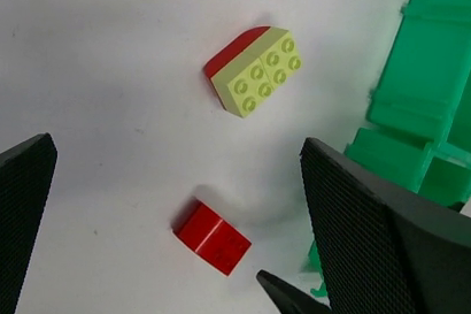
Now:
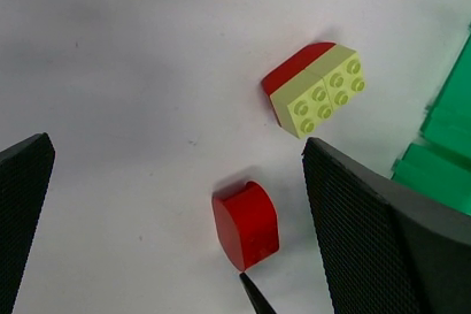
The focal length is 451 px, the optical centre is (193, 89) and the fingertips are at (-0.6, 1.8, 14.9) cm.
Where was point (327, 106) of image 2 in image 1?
[266, 84]
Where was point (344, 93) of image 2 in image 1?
[281, 71]
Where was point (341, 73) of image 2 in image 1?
[277, 51]
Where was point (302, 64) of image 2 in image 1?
[241, 48]
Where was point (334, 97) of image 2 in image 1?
[273, 75]
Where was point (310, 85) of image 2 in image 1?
[248, 64]
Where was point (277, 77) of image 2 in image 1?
[217, 61]
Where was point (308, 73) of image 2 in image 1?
[246, 54]
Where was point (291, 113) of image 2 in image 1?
[231, 92]
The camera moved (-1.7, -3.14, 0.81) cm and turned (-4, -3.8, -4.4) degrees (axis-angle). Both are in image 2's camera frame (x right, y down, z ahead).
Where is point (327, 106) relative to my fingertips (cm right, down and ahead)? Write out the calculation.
In image 1: (266, 84)
Lens distortion: small
With the camera's turn undone = (266, 84) rotated by (4, 3.8, 4.4) degrees = (299, 59)
Shift in y = 59 − 106 = -47 px
Pixels from centre = 59 − 89 = -30 px
Depth = (focal length × move down − pixels from centre × move ahead) ÷ shift = (451 × (-3.14) − (-30) × 0.81) ÷ (-47) = (-1416.14 − (-24.3)) ÷ (-47) = -1391.84 ÷ (-47) = 29.6 cm
Right of the camera = (x − centre x) × depth ÷ focal length = (327 − 193) × 29.6 ÷ 451 = 8.8 cm
Down from the camera = (y − centre y) × depth ÷ focal length = (106 − 89) × 29.6 ÷ 451 = 1.1 cm
From the fingertips = (right, down, depth) − fingertips = (8.8, 1.1, 29.6) − (-0.6, 1.8, 14.9) = (9.4, -0.7, 14.7) cm
Would the fingertips close on that exact spot? no
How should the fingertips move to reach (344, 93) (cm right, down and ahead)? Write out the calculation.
In image 1: (281, 71)
Lens distortion: small
With the camera's turn undone = (281, 71) rotated by (4, 3.8, 4.4) degrees = (315, 47)
Shift in y = 47 − 93 = -46 px
Pixels from centre = 47 − 89 = -42 px
Depth = (focal length × move down − pixels from centre × move ahead) ÷ shift = (451 × (-3.14) − (-42) × 0.81) ÷ (-46) = (-1416.14 − (-34.02)) ÷ (-46) = -1382.12 ÷ (-46) = 30.0 cm
Right of the camera = (x − centre x) × depth ÷ focal length = (344 − 193) × 30.0 ÷ 451 = 10.0 cm
Down from the camera = (y − centre y) × depth ÷ focal length = (93 − 89) × 30.0 ÷ 451 = 0.3 cm
From the fingertips = (right, down, depth) − fingertips = (10.0, 0.3, 30.0) − (-0.6, 1.8, 14.9) = (10.6, -1.5, 15.1) cm
Would the fingertips close on that exact spot? no
